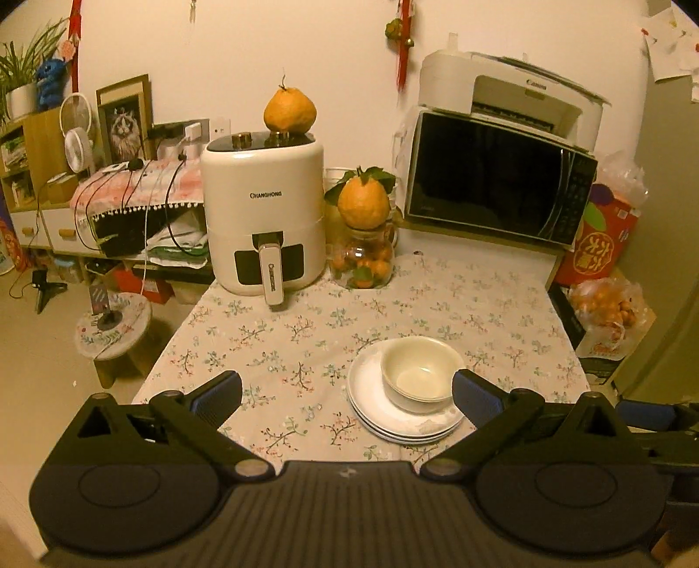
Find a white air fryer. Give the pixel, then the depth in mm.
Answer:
(264, 214), 537 mm

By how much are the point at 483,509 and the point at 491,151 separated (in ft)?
2.337

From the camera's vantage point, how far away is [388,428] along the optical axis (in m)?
0.399

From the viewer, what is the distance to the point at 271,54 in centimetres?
79.1

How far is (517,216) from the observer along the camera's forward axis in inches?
26.49

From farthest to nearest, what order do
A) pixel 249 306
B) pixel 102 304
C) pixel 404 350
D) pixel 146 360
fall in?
pixel 146 360, pixel 102 304, pixel 249 306, pixel 404 350

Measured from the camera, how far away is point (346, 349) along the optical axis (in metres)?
0.541

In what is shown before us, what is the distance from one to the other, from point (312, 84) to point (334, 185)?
0.449 m

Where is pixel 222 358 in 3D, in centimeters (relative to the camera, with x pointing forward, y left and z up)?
(50.7, 20.8, -10.4)

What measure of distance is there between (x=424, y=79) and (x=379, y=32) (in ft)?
0.959

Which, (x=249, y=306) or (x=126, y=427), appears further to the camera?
(x=249, y=306)

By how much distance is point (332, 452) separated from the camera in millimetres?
391

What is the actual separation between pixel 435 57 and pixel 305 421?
72.1cm

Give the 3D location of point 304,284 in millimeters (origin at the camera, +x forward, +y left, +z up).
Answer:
(655, 87, 24)

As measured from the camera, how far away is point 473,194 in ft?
2.182

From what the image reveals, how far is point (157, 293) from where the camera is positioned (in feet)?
3.362

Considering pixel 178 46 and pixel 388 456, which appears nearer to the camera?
pixel 388 456

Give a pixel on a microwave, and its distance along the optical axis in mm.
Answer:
[498, 179], 630 mm

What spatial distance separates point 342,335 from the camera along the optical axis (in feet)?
1.868
